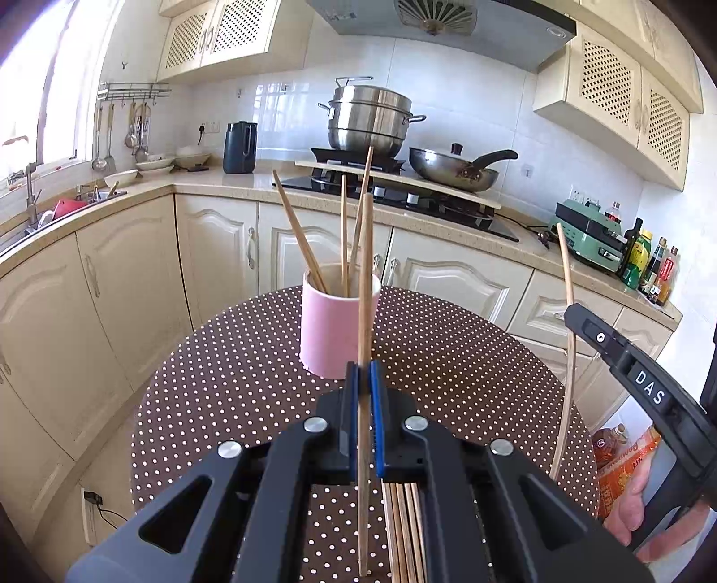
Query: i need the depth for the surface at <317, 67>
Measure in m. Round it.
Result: 0.96 m or so.
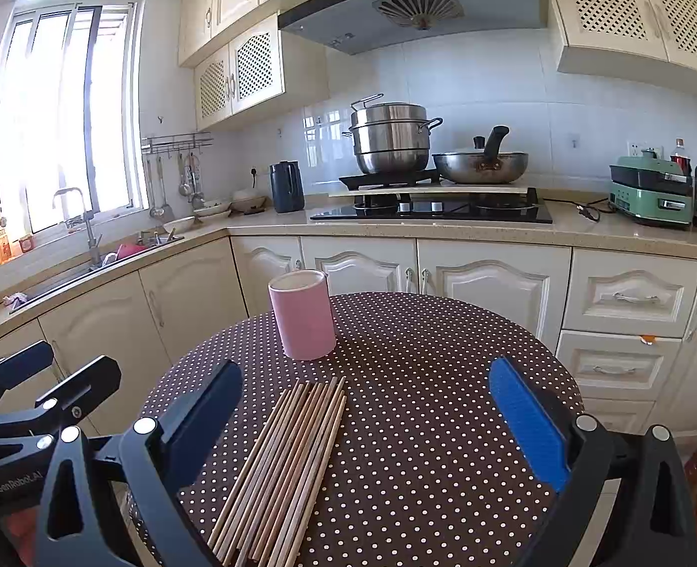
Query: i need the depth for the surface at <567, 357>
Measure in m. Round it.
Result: 0.67 m or so.
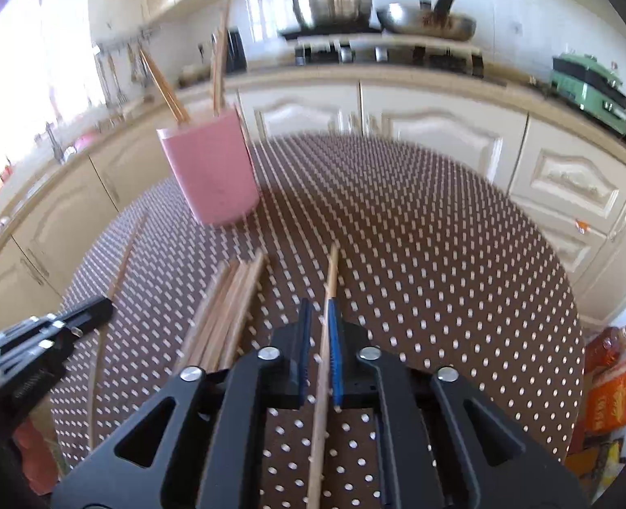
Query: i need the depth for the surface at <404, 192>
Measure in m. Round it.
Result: 0.25 m or so.
